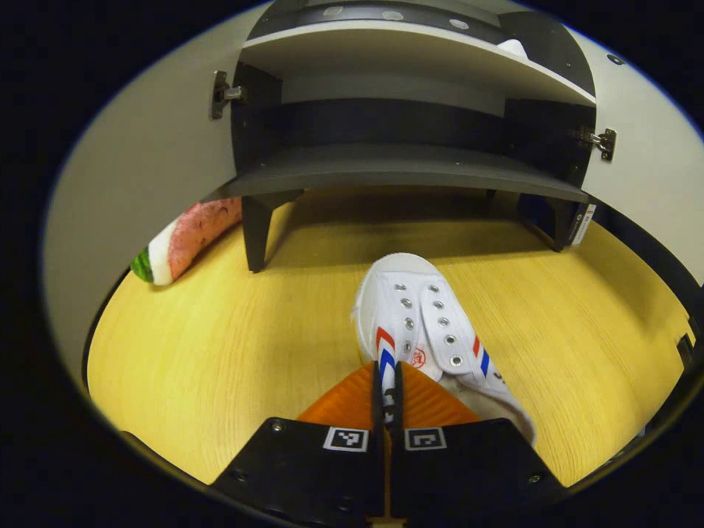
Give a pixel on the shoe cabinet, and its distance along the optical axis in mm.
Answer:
(404, 169), 196 mm

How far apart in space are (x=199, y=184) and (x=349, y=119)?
34.6 cm

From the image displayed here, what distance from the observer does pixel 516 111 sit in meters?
0.291

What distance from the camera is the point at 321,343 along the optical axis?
0.194m

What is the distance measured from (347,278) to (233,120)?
0.737 ft

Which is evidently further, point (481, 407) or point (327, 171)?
point (327, 171)

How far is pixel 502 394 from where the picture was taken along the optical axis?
0.341 ft

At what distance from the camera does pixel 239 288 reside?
25.2 centimetres

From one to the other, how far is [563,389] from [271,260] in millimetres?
367

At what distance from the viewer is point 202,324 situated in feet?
0.692

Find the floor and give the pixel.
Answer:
(227, 352)

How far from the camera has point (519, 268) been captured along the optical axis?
0.257 meters

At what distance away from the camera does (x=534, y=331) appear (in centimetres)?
17.8

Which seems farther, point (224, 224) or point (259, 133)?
point (224, 224)

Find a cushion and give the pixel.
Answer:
(182, 239)

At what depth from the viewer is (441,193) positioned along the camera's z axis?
450mm

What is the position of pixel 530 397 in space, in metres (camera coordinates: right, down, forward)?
(0.146, 0.131, 0.124)

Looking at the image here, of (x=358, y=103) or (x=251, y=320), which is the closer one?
(x=251, y=320)

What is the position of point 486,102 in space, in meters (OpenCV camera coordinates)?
(0.258, -0.389, 0.312)

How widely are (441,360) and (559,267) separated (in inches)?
11.25
